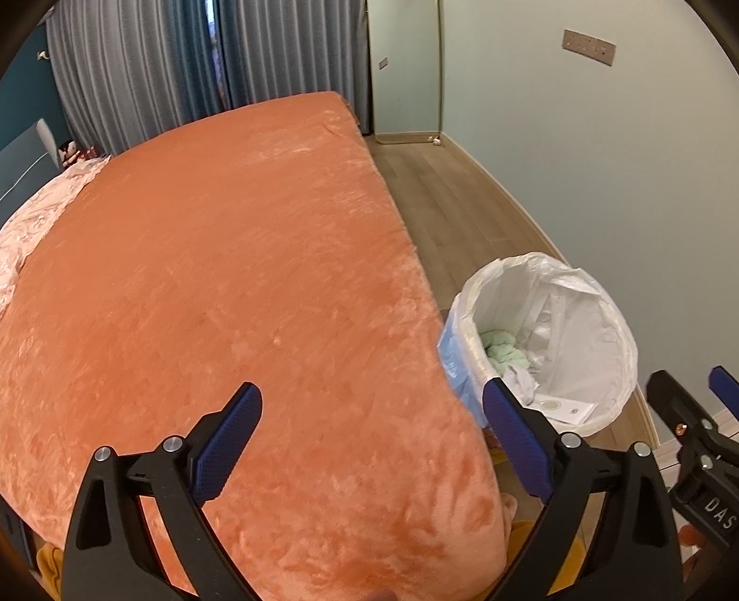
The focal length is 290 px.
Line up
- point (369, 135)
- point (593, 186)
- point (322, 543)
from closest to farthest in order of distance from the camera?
point (322, 543) → point (593, 186) → point (369, 135)

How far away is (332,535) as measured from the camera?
192mm

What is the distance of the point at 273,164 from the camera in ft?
2.024

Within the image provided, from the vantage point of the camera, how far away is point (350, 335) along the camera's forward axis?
0.327m

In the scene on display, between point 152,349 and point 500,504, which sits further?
point 152,349

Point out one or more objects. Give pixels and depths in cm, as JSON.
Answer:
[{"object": "orange plush blanket", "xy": [218, 275], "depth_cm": 39.6}, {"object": "bin", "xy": [547, 342], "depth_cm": 41.3}]

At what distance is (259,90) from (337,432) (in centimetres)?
201.4

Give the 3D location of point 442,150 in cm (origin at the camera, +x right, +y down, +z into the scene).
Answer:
(50.6, -103.7, 176.5)

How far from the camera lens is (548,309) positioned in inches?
15.27

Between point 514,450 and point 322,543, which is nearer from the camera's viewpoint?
point 514,450

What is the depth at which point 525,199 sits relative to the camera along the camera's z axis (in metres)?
1.180

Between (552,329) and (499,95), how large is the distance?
133.6cm

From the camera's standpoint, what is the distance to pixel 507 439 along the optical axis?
8.5 cm

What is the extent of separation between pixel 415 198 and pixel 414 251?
103.7 cm

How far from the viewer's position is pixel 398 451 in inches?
9.58

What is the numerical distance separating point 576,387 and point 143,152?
173.0 cm

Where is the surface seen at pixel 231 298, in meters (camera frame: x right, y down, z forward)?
(-0.190, -0.002, 0.366)

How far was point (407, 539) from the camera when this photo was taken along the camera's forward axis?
0.189 meters
